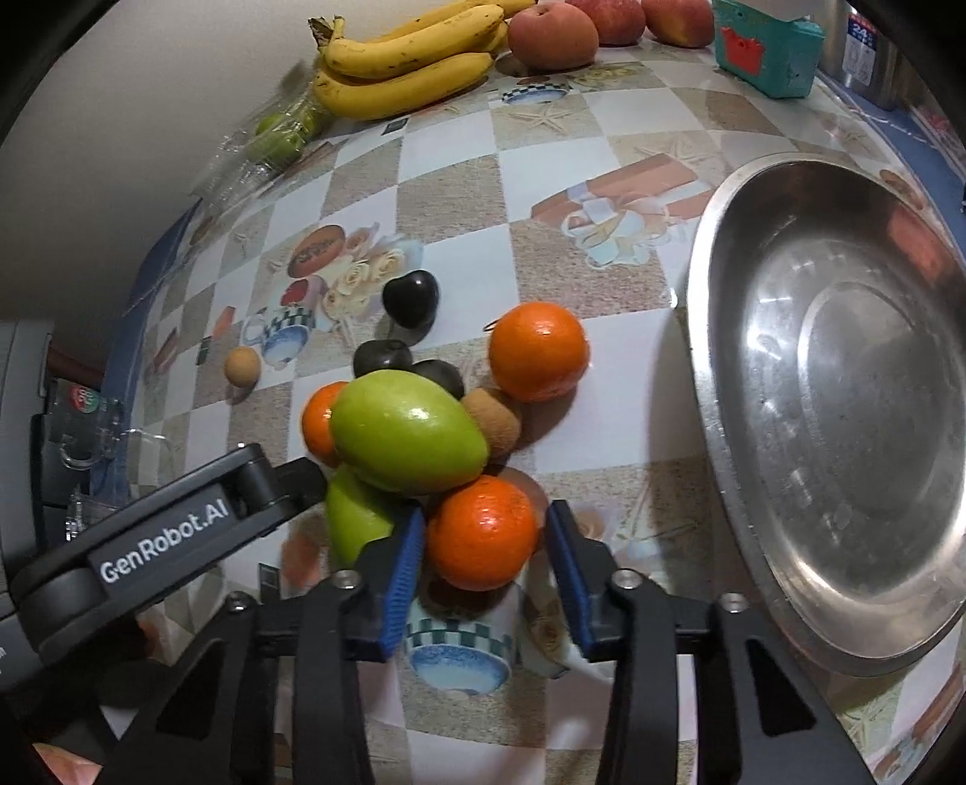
Operator: Suppose the fingers open to 10 centimeters. Is the green fruit at (407, 437) too wide to slip between them?
A: Yes
B: No
Robot: B: No
Operator: What should the robot do to move the green fruit at (407, 437) to where the small tan round fruit at (494, 412) is? Give the distances along the camera's left/right, up/down and forward/back.
A: 2.6 centimeters to the left; 0.7 centimeters up; 2.5 centimeters forward
B: 2.6 centimeters to the right; 0.7 centimeters up; 2.5 centimeters forward
Robot: B: 2.6 centimeters to the right; 0.7 centimeters up; 2.5 centimeters forward
